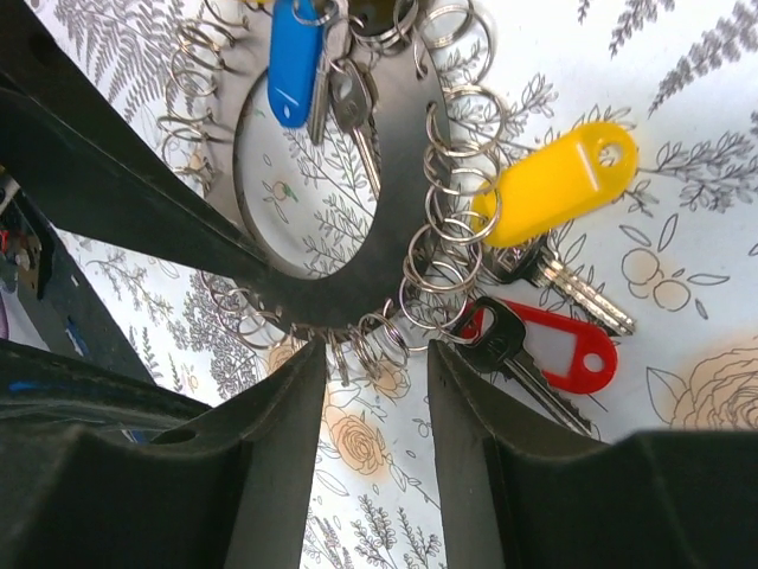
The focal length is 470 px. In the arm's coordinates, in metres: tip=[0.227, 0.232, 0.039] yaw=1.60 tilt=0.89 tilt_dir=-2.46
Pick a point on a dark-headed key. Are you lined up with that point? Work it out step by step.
Dark-headed key: pixel (499, 350)
Going straight down, the gripper lands at: (418, 330)
Gap right in the image ≈ 0.032 m
Gap up in the image ≈ 0.000 m
Image right, in the arm's axes = (cos(yaw), sin(yaw)) = (cos(1.60), sin(1.60)) = (-0.029, 1.000)
Image up, in the arm's axes = (-sin(yaw), cos(yaw)) = (-1.000, -0.029)
Move = gap right · image right + gap up · image up = 0.032 · (-0.029, 1.000) + 0.000 · (-1.000, -0.029) = (-0.001, 0.032) m
New position = tip + move = (0.227, 0.232) + (-0.001, 0.032) = (0.226, 0.264) m
Length of the move = √((-0.001)² + 0.032²) = 0.032 m
Lined up (within 0.02 m)? 0.032 ≥ 0.02, so no
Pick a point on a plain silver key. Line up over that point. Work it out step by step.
Plain silver key: pixel (338, 38)
Going straight down, the gripper lands at: (418, 330)
Gap right in the image ≈ -0.027 m
Gap up in the image ≈ 0.100 m
Image right, in the arm's axes = (cos(yaw), sin(yaw)) = (cos(1.60), sin(1.60)) = (-0.029, 1.000)
Image up, in the arm's axes = (-sin(yaw), cos(yaw)) = (-1.000, -0.029)
Move = gap right · image right + gap up · image up = -0.027 · (-0.029, 1.000) + 0.100 · (-1.000, -0.029) = (-0.099, -0.030) m
New position = tip + move = (0.227, 0.232) + (-0.099, -0.030) = (0.128, 0.202) m
Length of the move = √((-0.099)² + (-0.030)²) = 0.103 m
Lined up before the move (within 0.02 m)? 0.103 ≥ 0.02, so no
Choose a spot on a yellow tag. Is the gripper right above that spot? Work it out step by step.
Yellow tag: pixel (561, 183)
Going straight down, the gripper lands at: (418, 330)
Gap right in the image ≈ 0.049 m
Gap up in the image ≈ 0.052 m
Image right, in the arm's axes = (cos(yaw), sin(yaw)) = (cos(1.60), sin(1.60)) = (-0.029, 1.000)
Image up, in the arm's axes = (-sin(yaw), cos(yaw)) = (-1.000, -0.029)
Move = gap right · image right + gap up · image up = 0.049 · (-0.029, 1.000) + 0.052 · (-1.000, -0.029) = (-0.053, 0.047) m
New position = tip + move = (0.227, 0.232) + (-0.053, 0.047) = (0.174, 0.279) m
Length of the move = √((-0.053)² + 0.047²) = 0.071 m
Lined up (within 0.02 m)? 0.071 ≥ 0.02, so no
